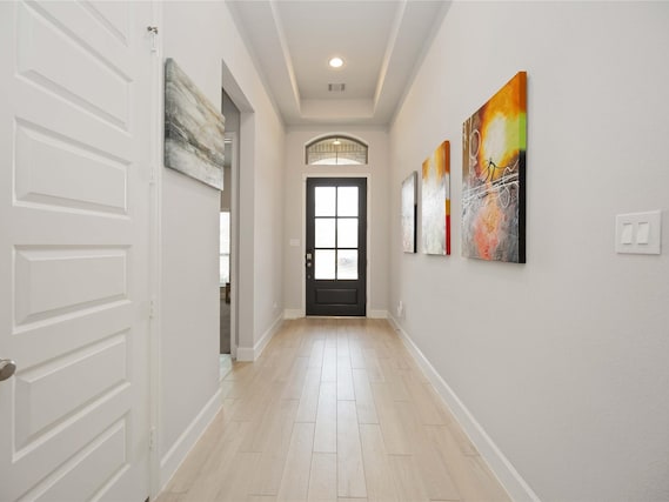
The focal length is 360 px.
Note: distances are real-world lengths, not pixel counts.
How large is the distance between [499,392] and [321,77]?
4.04 metres

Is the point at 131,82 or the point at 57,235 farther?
the point at 131,82

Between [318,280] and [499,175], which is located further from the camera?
[318,280]

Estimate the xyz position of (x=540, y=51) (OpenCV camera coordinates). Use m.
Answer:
(0.81, -0.79, 1.45)

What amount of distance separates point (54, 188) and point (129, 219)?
0.38 meters

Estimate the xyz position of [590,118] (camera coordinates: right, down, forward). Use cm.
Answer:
(81, -42, 117)

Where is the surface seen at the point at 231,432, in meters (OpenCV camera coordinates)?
(-0.62, 1.09, 2.17)

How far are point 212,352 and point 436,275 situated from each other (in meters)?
1.80

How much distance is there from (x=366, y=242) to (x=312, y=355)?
2.38 m

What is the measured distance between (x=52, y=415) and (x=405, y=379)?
2535mm

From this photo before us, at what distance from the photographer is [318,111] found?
205 inches

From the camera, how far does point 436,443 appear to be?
2.06 meters

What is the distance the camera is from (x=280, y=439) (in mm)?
2088

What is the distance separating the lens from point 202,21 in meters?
2.17

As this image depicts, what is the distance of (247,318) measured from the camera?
3603 millimetres

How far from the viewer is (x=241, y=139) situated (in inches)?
144

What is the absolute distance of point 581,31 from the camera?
1.20m

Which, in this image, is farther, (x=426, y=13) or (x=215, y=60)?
(x=426, y=13)

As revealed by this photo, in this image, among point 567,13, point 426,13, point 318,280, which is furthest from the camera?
point 318,280

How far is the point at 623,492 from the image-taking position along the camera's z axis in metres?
1.03

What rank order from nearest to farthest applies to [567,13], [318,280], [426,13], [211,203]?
1. [567,13]
2. [211,203]
3. [426,13]
4. [318,280]

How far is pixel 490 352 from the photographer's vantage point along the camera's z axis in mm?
1903

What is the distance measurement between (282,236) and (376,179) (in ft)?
5.54
